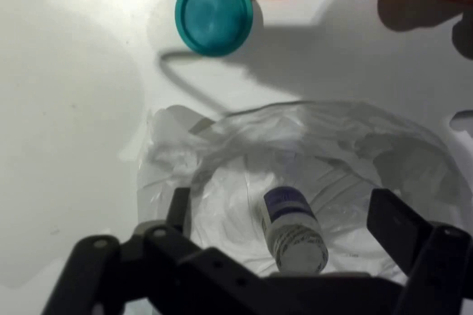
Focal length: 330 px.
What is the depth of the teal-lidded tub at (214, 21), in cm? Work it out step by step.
Physical size: about 5.0 cm
Opposite edges: (175, 23), (252, 23)
Size in the image = 252 - 175 = 77 px
Distance = focal length * physical size / size in the image = 330 * 5.0 / 77 = 21.4 cm
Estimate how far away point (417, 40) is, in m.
0.276
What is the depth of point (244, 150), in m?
0.240
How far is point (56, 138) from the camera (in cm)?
30.0
